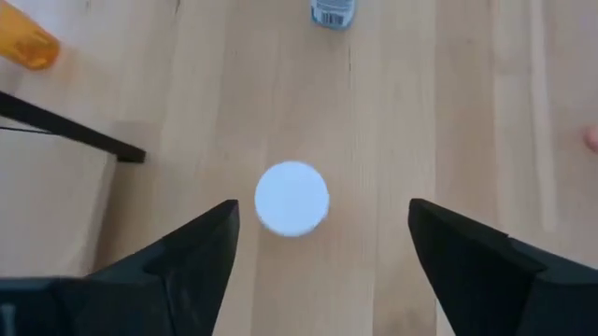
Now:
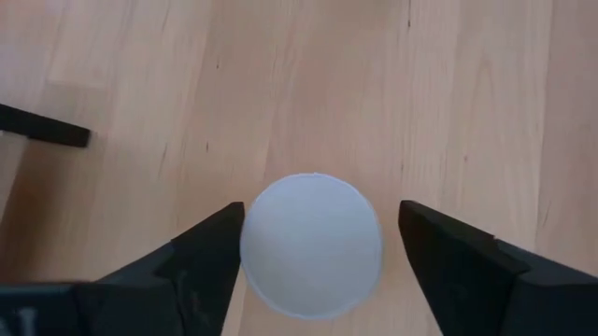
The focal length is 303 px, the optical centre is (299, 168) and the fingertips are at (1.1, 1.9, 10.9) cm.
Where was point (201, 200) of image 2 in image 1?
[225, 192]
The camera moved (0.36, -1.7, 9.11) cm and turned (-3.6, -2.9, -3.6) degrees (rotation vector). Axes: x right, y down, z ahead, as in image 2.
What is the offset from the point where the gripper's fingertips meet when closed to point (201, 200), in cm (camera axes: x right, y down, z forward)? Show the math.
In image 1: (225, 192)
Lens distortion: small
With the camera's turn undone = (225, 192) rotated by (3.6, 2.9, 3.6) degrees = (240, 169)
Shift in x = 240 − 201 = 39 px
Pixels from centre = 240 − 299 = -59 px
Depth = (focal length × move right − pixels from centre × move ahead) ÷ shift = (303 × 0.36 − (-59) × 9.11) ÷ 39 = (109.08 − (-537.49)) ÷ 39 = 646.57 ÷ 39 = 16.6 cm
Right of the camera = (x − centre x) × depth ÷ focal length = (201 − 299) × 16.6 ÷ 303 = -5.4 cm
Down from the camera = (y − centre y) × depth ÷ focal length = (200 − 168) × 16.6 ÷ 303 = 1.8 cm
From the fingertips = (right, down, depth) − fingertips = (-5.4, 1.8, 16.6) − (1.1, 1.9, 10.9) = (-6.5, -0.1, 5.7) cm
Between the fingers? no
